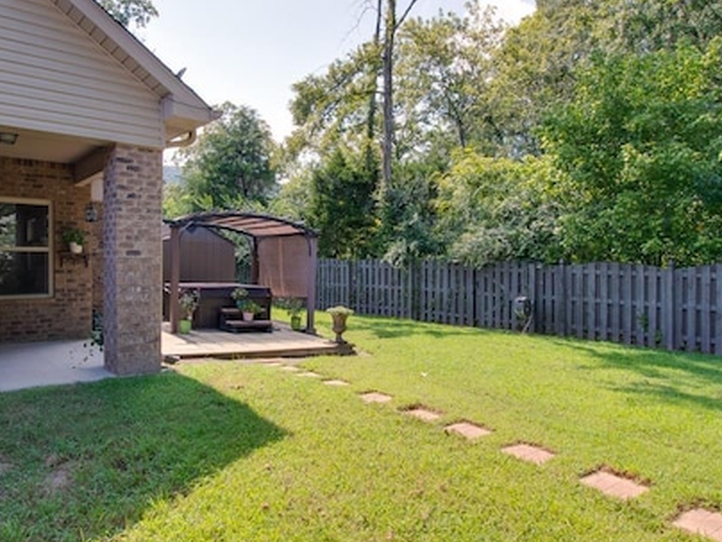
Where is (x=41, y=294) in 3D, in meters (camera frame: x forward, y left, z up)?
(8.95, 5.38, -0.39)

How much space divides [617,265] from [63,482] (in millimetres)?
9517

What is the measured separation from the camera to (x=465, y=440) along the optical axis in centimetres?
444

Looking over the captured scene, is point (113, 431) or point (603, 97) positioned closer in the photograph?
point (113, 431)

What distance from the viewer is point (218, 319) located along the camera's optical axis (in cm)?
1082

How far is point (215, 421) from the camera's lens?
15.7 feet

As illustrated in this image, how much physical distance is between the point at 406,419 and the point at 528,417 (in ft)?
3.67

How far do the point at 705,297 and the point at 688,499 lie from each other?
669 centimetres

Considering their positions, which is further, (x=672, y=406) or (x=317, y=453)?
(x=672, y=406)

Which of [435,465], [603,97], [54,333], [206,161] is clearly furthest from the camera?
[206,161]

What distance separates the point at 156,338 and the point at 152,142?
2.42 metres

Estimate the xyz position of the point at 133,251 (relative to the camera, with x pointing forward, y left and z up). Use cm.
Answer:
(641, 273, 23)

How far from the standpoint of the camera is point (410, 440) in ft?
14.4

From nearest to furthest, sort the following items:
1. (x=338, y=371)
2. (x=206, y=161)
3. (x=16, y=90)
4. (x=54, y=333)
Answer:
(x=16, y=90), (x=338, y=371), (x=54, y=333), (x=206, y=161)

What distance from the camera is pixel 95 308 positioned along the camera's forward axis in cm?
987

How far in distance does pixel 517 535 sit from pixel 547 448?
4.94ft

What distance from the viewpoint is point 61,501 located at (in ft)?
10.7

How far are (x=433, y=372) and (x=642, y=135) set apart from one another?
22.2 feet

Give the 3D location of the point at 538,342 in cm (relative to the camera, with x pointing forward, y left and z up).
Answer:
(995, -316, -128)

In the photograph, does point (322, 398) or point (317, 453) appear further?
point (322, 398)

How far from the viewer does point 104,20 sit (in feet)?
19.4

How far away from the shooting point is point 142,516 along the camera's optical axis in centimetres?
310

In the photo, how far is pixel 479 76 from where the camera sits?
83.5 feet
